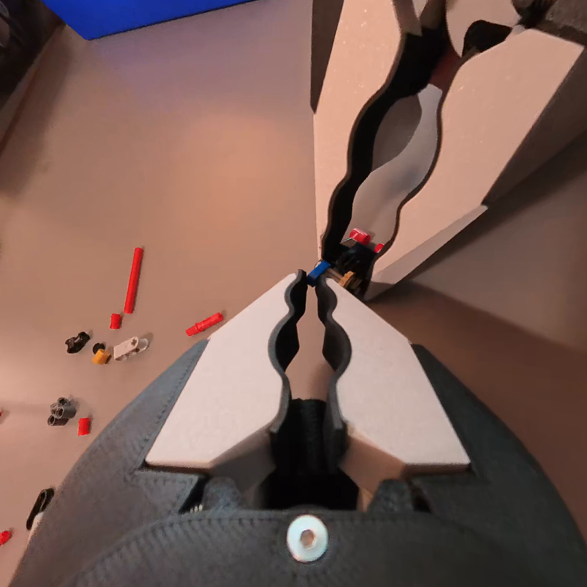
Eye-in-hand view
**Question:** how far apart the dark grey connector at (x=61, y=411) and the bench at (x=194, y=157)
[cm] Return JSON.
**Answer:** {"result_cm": 19.2}

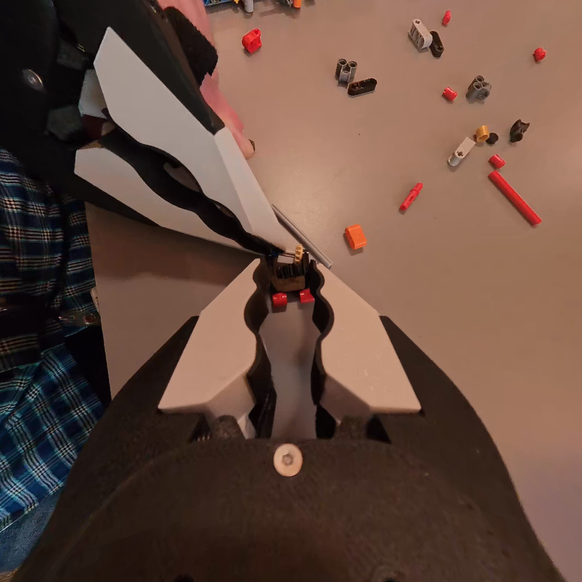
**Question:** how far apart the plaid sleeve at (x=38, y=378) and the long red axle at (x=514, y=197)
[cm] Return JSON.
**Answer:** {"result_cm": 37.2}

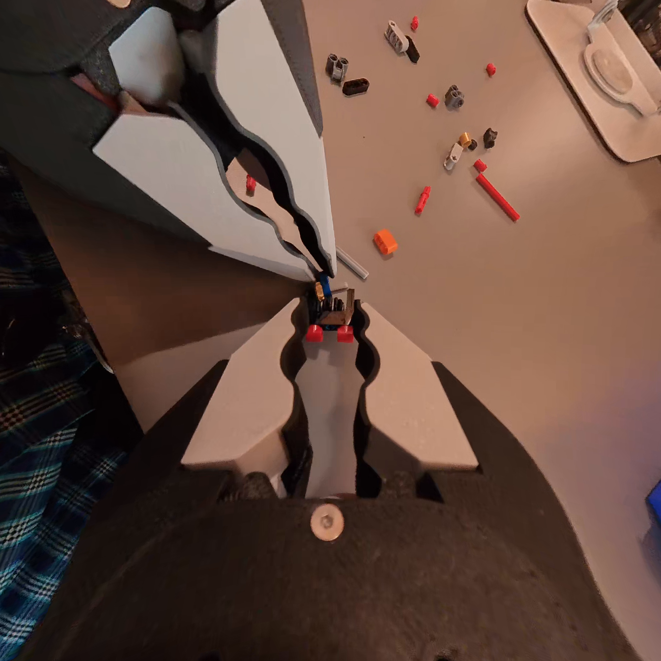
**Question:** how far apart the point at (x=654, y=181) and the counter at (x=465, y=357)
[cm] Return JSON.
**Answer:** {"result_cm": 36.8}

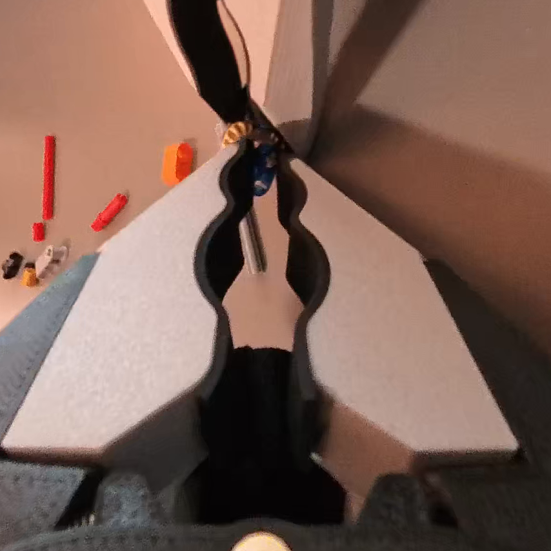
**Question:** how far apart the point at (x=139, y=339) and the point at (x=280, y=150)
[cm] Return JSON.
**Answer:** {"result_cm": 8.5}

